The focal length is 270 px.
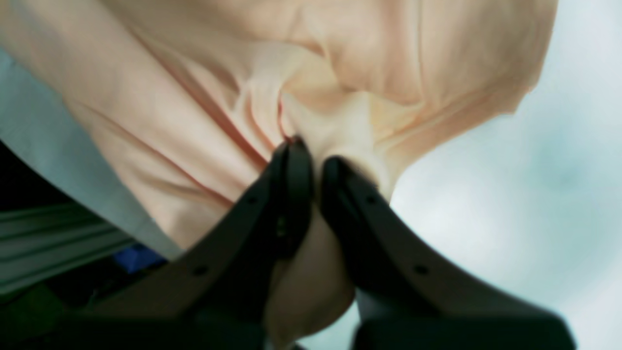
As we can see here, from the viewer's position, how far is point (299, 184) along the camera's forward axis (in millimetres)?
96

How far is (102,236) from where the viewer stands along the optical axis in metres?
0.344

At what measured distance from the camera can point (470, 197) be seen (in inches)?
8.33

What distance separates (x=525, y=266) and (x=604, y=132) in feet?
0.368

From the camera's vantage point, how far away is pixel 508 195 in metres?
0.206

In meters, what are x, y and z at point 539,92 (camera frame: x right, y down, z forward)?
(0.165, -0.060, 0.190)

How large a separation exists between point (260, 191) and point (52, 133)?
31.6 cm

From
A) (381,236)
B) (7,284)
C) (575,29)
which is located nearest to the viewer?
(381,236)

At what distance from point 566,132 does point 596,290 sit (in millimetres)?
120

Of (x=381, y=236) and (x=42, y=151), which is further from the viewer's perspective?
(x=42, y=151)

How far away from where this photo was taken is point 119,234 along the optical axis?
1.214 feet

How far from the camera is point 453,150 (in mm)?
209

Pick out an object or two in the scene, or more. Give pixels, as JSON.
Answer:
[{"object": "t-shirt", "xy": [311, 116]}]

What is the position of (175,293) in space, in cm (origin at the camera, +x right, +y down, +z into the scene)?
(-2.6, 2.3, 5.1)

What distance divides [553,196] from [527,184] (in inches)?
0.78

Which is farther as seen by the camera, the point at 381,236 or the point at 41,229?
the point at 41,229

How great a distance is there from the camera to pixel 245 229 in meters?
0.072

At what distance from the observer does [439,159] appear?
8.35 inches
